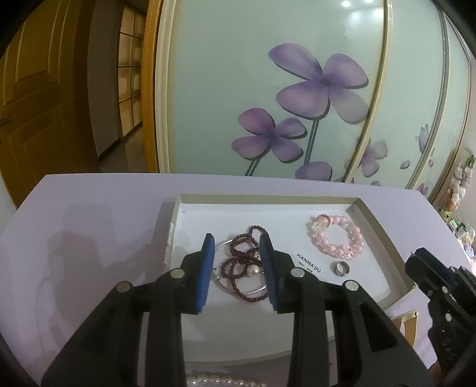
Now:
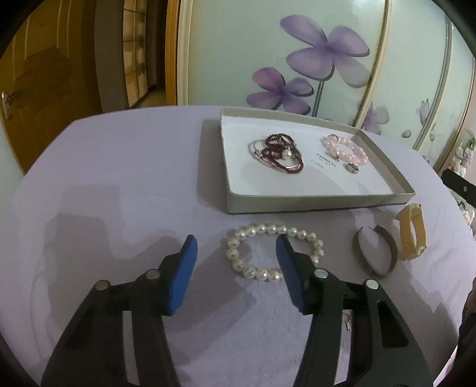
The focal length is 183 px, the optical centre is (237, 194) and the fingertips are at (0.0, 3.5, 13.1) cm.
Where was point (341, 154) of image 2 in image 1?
[331, 249]
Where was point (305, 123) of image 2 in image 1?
[288, 202]
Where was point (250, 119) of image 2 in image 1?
[215, 206]
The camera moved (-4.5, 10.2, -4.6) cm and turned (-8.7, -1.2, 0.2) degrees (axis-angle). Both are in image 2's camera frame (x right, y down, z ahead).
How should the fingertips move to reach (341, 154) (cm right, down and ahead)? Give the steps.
Match in image 1: (331, 249)
Lens distortion: too large to triangulate
Estimated depth ≈ 25.5 cm
Right of the camera ≈ 16.8 cm
Down from the camera ≈ -6.4 cm
From the fingertips = (right, down, depth) − fingertips = (16.8, -6.4, 25.5) − (0.0, 3.5, 13.1) = (16.8, -9.9, 12.4) cm
Is that point where the fingertips would close? no
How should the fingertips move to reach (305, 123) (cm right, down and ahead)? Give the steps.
Match in image 1: (288, 202)
Lens distortion: too large to triangulate
Estimated depth ≈ 29.8 cm
Right of the camera ≈ 12.5 cm
Down from the camera ≈ -13.0 cm
From the fingertips = (right, down, depth) − fingertips = (12.5, -13.0, 29.8) − (0.0, 3.5, 13.1) = (12.5, -16.5, 16.7) cm
Is that point where the fingertips would close? no
